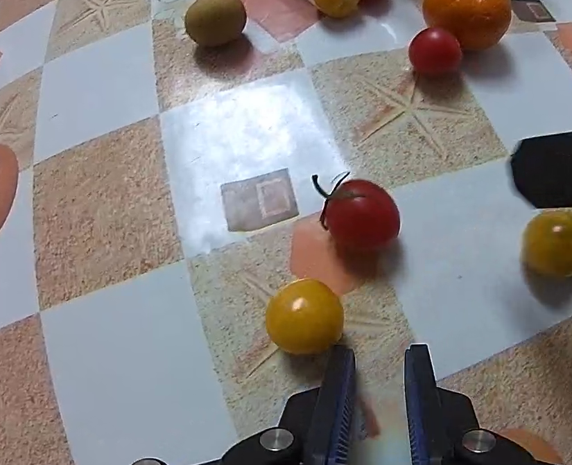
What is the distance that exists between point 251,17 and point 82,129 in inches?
3.60

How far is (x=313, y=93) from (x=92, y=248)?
103 mm

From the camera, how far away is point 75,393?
0.130 metres

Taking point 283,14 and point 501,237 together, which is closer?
point 501,237

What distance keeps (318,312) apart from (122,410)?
0.249 ft

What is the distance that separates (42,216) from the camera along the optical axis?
0.513 ft

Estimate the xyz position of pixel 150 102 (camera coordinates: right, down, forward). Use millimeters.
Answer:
(-60, -55, 171)

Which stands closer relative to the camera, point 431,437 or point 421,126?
point 431,437

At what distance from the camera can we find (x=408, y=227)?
0.140m

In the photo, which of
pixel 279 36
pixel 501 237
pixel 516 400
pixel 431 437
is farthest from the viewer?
pixel 279 36

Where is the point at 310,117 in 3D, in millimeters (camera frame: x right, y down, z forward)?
(9, -44, 160)

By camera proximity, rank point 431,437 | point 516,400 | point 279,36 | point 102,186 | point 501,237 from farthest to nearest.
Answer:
point 279,36 > point 102,186 > point 501,237 > point 516,400 > point 431,437

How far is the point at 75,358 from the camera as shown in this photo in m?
0.135

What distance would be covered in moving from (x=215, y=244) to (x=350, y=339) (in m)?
0.055

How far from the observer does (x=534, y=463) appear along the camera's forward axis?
58 millimetres

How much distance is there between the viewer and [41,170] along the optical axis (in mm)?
165

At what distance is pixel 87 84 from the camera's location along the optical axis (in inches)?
7.08

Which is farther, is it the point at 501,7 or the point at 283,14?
the point at 283,14

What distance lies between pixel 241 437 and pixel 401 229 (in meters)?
0.086

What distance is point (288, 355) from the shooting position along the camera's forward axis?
12.9cm

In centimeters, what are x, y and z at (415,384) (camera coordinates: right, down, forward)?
(3.0, 3.7, 9.4)

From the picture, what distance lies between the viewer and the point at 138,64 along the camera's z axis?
0.592 ft

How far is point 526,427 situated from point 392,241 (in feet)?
0.254
